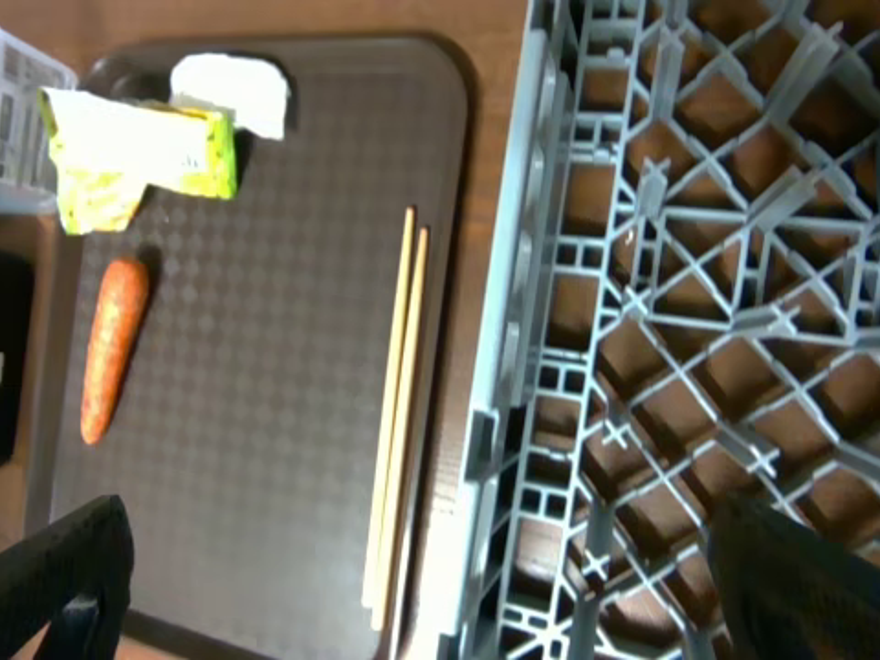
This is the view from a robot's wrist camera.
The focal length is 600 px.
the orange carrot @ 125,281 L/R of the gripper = Left.
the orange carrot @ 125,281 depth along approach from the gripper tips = 29.9 centimetres.
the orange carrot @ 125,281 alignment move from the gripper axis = Left: 20.3 centimetres, down: 6.5 centimetres.
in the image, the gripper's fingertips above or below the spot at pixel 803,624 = Above.
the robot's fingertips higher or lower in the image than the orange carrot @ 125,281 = Lower.
